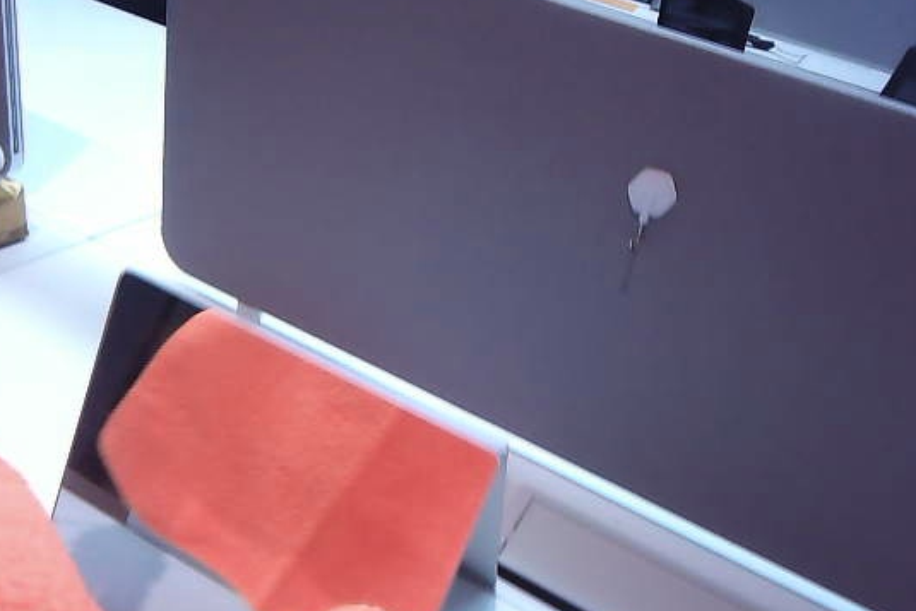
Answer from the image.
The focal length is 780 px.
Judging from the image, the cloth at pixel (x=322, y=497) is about 6.6 in long.
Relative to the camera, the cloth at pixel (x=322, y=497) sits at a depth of 12.8 in.
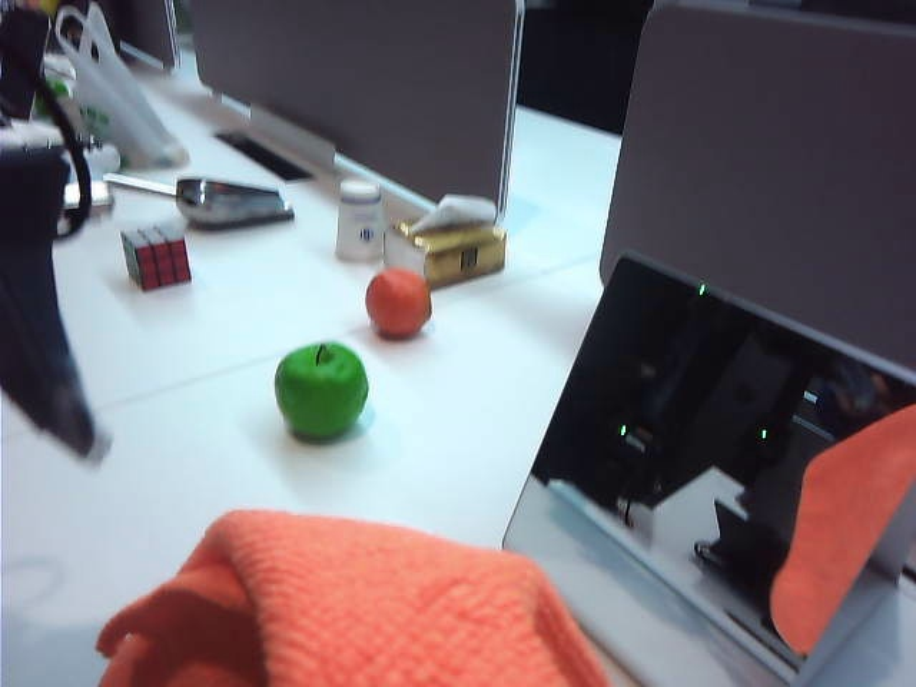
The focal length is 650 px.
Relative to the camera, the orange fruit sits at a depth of 27.4 in.
